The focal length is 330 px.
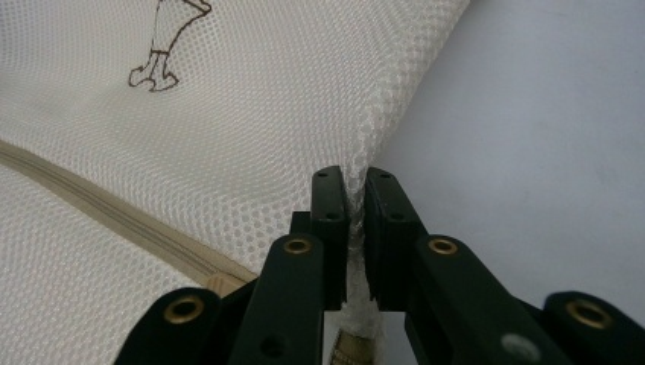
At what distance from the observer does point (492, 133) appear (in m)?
0.152

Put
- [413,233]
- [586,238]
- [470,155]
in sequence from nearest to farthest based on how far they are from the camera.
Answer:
[413,233], [586,238], [470,155]

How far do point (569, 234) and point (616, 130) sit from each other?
5.6 centimetres

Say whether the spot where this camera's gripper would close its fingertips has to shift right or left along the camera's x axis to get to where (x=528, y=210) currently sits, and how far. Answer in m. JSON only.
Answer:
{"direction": "right", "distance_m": 0.074}

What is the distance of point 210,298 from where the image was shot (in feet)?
0.197

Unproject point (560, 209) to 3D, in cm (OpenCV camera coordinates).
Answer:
(9.4, 1.1, 13.0)

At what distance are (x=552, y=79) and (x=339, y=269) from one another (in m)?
0.152

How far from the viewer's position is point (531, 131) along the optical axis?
149 mm

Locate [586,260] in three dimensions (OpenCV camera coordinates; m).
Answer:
(0.096, 0.029, 0.119)

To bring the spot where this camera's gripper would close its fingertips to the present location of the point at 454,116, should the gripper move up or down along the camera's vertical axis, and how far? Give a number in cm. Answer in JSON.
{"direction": "up", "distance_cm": 3.9}

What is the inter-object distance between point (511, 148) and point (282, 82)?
0.402ft

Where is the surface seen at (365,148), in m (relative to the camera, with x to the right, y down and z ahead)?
(0.015, -0.012, 0.115)

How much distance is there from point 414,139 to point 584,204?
7.2 centimetres

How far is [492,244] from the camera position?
5.05 inches

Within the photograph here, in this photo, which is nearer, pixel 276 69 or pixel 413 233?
pixel 413 233

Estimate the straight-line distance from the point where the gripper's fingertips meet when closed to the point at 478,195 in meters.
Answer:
0.063

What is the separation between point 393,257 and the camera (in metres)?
0.076

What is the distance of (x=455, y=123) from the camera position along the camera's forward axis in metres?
0.159

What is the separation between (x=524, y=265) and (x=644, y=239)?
0.139 feet

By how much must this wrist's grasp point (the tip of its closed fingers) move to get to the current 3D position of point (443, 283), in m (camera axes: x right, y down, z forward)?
(0.013, 0.011, -0.054)

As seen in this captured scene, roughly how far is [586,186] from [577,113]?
0.038 m

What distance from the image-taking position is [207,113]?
0.202 m

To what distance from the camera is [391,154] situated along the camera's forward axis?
0.517 feet

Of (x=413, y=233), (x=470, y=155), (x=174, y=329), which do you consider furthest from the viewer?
(x=470, y=155)

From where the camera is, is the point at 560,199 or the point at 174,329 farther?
the point at 560,199

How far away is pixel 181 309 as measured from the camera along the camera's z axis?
59 mm

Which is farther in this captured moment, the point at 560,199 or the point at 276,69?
the point at 276,69
